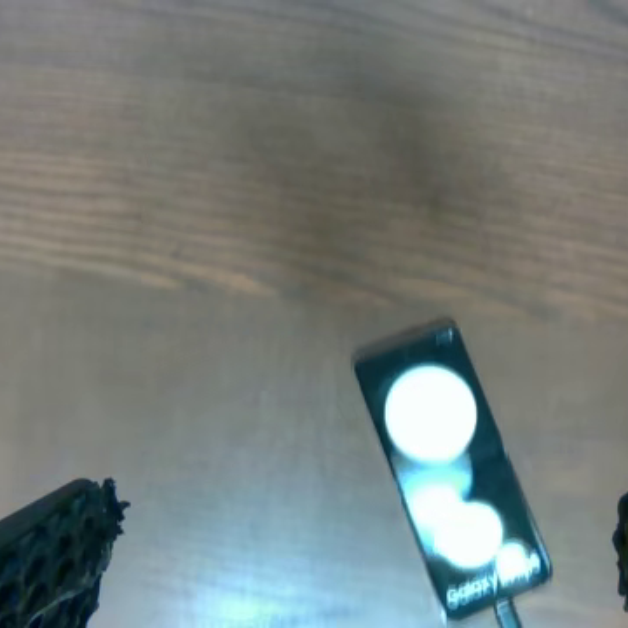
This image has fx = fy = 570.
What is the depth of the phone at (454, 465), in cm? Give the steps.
Physical size ≈ 6.7 cm
Edge pixels: (399, 487), (503, 446)
Size in the image = sqrt((503 - 399)^2 + (487 - 446)^2) = 112 px
Distance from the camera = focal length * physical size / size in the image = 570 * 6.7 / 112 = 34.1 cm
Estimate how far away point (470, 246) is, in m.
0.371
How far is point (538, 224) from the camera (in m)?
0.377
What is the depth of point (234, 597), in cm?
32.3
